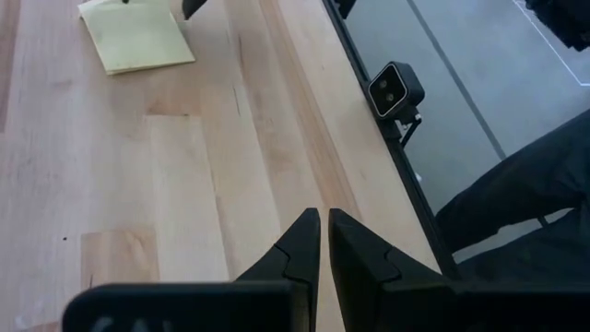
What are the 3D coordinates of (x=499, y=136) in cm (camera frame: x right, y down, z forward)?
(113.6, -17.9, 166.6)

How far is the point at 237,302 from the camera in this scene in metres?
0.035

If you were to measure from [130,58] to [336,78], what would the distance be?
20.9 centimetres

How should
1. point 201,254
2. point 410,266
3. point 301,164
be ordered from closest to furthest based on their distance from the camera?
point 410,266 → point 201,254 → point 301,164

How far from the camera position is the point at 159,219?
0.210m

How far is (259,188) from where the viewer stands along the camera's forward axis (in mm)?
248

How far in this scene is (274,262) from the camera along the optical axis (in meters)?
0.066

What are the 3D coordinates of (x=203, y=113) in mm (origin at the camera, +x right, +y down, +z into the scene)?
(-83, -48, 261)

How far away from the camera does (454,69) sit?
68.94 inches

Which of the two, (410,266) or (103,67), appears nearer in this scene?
(410,266)

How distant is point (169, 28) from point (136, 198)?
0.180 meters

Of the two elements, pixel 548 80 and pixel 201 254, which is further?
pixel 548 80

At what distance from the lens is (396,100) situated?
0.302 metres

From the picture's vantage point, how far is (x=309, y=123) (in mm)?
298

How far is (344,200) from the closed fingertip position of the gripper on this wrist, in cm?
16.5

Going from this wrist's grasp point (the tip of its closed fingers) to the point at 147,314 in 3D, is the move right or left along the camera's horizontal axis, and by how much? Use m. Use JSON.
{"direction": "left", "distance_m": 0.028}

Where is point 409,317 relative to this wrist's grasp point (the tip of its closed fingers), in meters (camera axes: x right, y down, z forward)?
(0.007, 0.004, -0.064)

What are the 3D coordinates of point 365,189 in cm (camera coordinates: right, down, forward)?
(6.5, 2.0, 28.5)

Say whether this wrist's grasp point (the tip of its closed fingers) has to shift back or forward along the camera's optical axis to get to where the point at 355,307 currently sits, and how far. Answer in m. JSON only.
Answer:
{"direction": "back", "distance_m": 0.037}

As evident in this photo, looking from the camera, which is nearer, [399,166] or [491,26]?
[399,166]

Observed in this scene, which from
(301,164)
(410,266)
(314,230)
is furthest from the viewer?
(301,164)

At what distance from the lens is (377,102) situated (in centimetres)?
32.4

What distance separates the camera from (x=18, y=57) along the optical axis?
0.228 metres

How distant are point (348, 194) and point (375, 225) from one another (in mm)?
37

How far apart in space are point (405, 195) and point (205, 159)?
0.194m

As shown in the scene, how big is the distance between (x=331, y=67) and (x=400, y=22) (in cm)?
183.1

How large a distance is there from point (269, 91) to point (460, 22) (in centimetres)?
214.3
